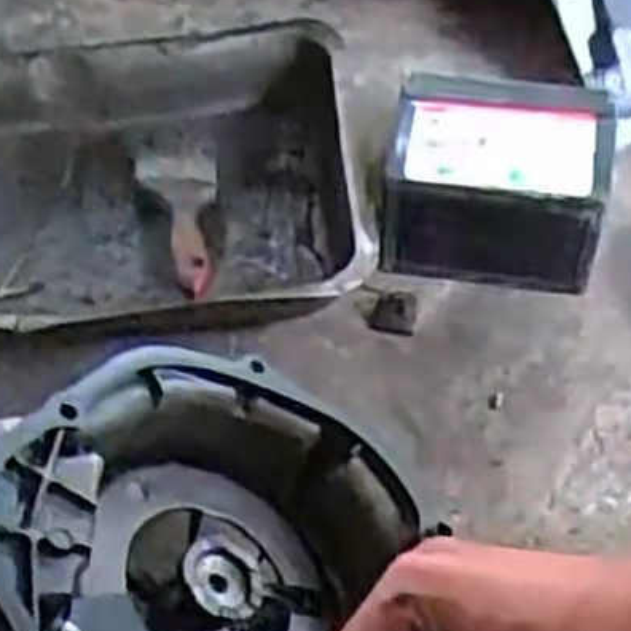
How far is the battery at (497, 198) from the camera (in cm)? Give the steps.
Edge pixels: (382, 183), (611, 183)
True size ≈ 12.0 cm
Size in pixels = 611 - 382 = 229 px
Focal length ≈ 1210 px
Depth = focal length × true size / size in pixels = 1210 × 12.0 / 229 = 63.4 cm
